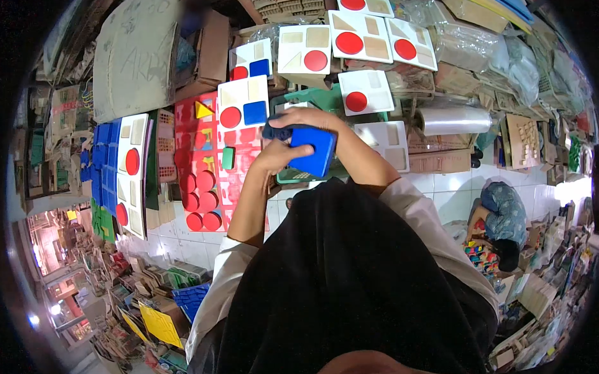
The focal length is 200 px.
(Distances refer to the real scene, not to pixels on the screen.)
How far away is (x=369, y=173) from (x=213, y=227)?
724mm

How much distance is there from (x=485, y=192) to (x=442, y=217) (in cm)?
43.6

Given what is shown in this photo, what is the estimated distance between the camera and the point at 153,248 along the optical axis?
2.05 meters

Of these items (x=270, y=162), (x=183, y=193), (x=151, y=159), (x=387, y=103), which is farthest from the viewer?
(x=183, y=193)

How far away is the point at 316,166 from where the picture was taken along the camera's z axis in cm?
35.8

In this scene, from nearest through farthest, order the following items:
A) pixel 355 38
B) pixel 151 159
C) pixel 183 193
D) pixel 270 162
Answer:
pixel 270 162 < pixel 355 38 < pixel 151 159 < pixel 183 193

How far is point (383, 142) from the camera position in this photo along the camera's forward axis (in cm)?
70.7

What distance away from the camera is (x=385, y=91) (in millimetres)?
681

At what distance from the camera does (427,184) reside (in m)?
1.22

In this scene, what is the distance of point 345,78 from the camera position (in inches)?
28.66

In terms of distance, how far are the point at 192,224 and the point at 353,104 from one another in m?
0.88

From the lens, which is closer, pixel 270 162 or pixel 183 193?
pixel 270 162

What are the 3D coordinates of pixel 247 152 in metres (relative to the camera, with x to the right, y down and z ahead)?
(-0.204, -0.136, 0.739)

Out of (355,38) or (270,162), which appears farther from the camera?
(355,38)

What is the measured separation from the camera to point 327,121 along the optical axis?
355 mm

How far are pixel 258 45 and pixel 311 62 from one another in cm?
28.5

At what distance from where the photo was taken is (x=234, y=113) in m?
0.69

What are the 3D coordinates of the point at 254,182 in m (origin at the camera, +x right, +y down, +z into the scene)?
(-0.088, -0.008, 0.378)

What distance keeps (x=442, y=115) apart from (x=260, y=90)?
0.84m

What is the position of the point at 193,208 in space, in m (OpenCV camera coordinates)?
(-0.472, 0.095, 0.775)

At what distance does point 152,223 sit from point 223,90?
157.7 centimetres

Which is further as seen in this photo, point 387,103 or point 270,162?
point 387,103

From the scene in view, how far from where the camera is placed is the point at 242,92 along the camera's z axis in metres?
0.68
